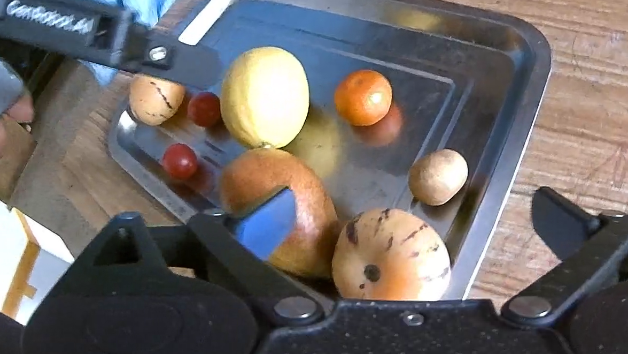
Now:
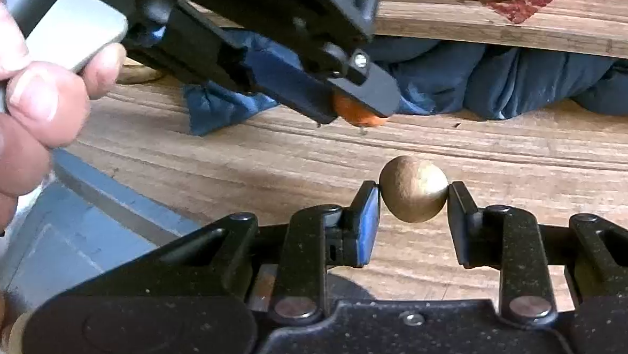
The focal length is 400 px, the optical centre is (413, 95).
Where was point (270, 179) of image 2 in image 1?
out of view
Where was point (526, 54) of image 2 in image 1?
out of view
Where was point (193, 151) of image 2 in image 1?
out of view
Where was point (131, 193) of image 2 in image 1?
out of view
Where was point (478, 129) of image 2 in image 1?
out of view
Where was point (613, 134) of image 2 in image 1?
out of view
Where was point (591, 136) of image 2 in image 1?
out of view
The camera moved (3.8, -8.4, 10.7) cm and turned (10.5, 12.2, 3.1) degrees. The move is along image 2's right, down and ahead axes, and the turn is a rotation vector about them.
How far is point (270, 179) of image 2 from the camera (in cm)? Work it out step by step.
Same point in image 1: out of view, so can't triangulate
Estimated depth ~ 21.1 cm
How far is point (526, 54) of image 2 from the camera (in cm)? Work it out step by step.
Same point in image 1: out of view, so can't triangulate
Estimated depth ~ 20.9 cm
